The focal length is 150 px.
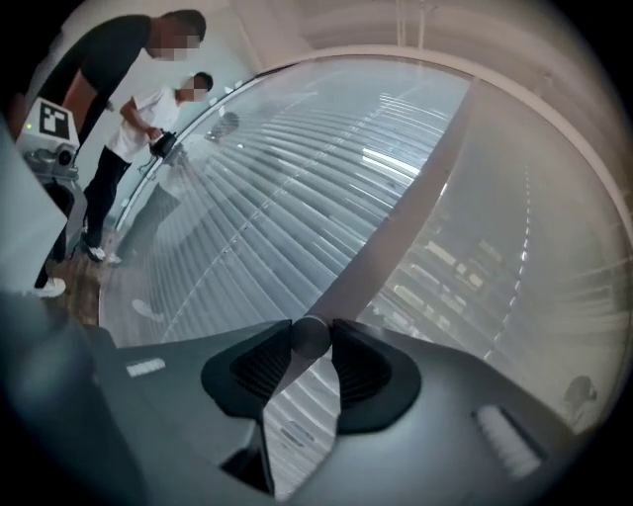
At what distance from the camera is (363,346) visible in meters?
0.064

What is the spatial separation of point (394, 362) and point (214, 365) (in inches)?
2.66

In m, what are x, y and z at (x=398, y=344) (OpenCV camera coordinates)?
(0.039, 0.046, 0.057)

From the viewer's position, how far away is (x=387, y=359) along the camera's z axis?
4.9 cm

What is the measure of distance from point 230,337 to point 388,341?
7.7cm

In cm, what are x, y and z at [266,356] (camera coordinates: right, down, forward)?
(-2.5, 5.8, 6.7)

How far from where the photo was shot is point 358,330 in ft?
0.253

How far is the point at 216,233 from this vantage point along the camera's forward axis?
0.212 metres

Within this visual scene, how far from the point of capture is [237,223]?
20.2cm

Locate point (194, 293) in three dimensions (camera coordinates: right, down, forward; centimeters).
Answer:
(-17.9, 7.0, 18.5)

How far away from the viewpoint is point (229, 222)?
0.686 feet

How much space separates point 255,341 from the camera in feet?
0.207

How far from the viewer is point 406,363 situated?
0.043 m

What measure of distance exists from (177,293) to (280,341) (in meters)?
0.245

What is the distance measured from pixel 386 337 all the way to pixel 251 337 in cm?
6.8

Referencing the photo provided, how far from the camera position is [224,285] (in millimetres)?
170
